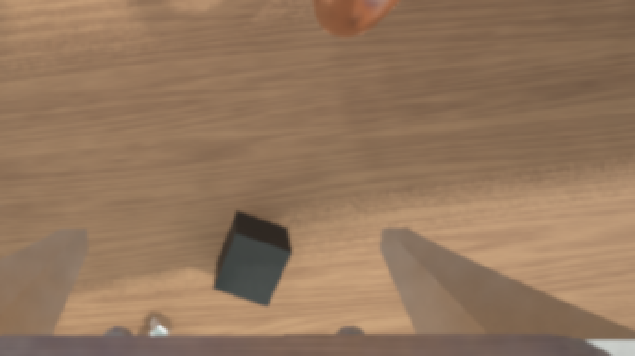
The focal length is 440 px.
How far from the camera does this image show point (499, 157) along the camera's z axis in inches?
6.80

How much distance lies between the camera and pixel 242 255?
15.1 cm

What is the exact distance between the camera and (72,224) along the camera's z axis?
15.5cm

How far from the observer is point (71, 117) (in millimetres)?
140

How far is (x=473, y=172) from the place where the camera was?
0.173 m

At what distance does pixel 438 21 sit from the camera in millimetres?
150

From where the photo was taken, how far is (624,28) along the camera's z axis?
162 millimetres
